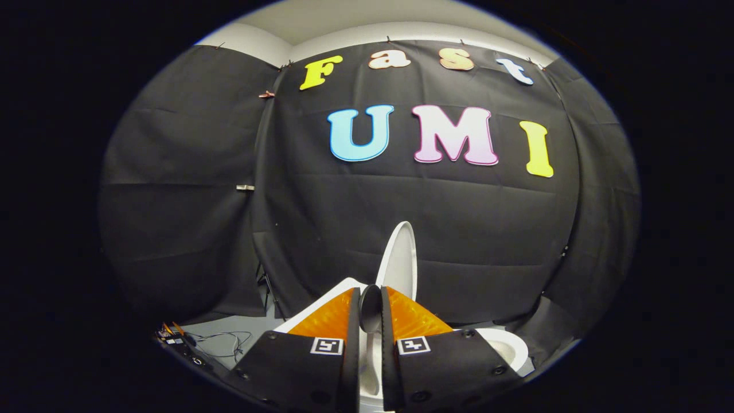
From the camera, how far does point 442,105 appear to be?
0.652m

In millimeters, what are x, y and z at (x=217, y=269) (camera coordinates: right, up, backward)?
(-875, -358, -752)

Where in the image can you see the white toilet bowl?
(507, 344)

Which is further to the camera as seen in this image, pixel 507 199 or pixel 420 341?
pixel 507 199

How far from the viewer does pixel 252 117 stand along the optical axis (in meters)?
0.847

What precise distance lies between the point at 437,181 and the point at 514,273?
1.961 ft

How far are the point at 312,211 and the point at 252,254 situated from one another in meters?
0.555

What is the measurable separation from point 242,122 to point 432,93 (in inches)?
41.69

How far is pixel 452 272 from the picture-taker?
713mm

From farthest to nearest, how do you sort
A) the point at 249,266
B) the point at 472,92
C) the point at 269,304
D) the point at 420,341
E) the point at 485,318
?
the point at 269,304 > the point at 249,266 > the point at 485,318 > the point at 472,92 > the point at 420,341

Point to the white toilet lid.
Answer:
(401,258)

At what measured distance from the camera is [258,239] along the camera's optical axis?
96.4cm

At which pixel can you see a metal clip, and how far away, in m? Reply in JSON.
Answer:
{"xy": [245, 187], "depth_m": 0.898}

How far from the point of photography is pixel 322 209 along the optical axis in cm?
85.4

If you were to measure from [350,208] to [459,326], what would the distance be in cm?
90.0

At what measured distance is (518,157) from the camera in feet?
1.879

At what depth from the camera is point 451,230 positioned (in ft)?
2.285

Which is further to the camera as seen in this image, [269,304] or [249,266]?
[269,304]

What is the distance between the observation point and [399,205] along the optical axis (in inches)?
29.40

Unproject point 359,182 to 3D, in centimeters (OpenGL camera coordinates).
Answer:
(-5.3, 15.4, -78.7)
